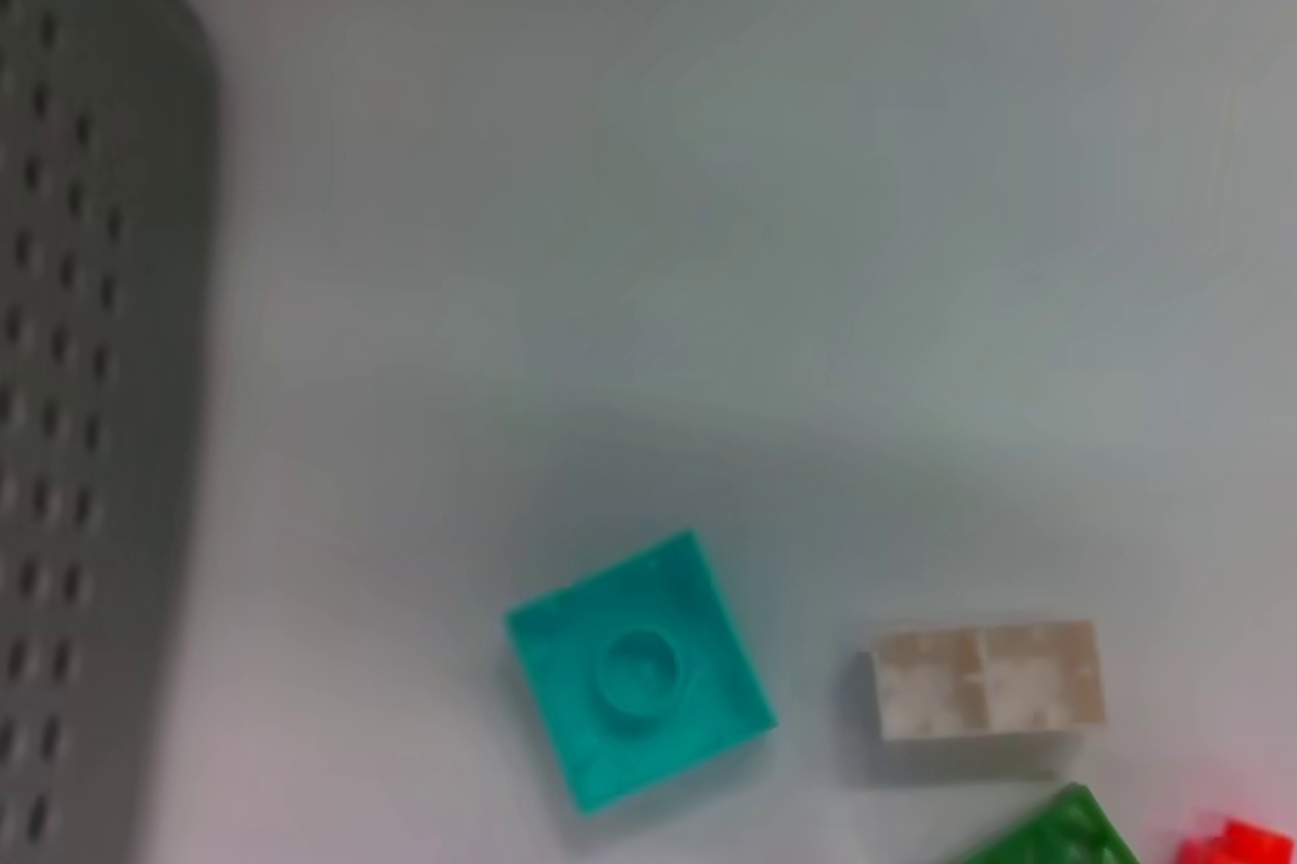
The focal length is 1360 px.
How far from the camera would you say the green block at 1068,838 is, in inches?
I'd say 7.5 inches.
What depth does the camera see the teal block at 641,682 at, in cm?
Depth: 20.3 centimetres.
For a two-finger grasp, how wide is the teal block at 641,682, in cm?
3.1 centimetres, roughly.
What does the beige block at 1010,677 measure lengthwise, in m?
That's around 0.031 metres.
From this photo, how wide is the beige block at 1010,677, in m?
I'd say 0.014 metres.
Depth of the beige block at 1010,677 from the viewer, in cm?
I'd estimate 19.4 centimetres.
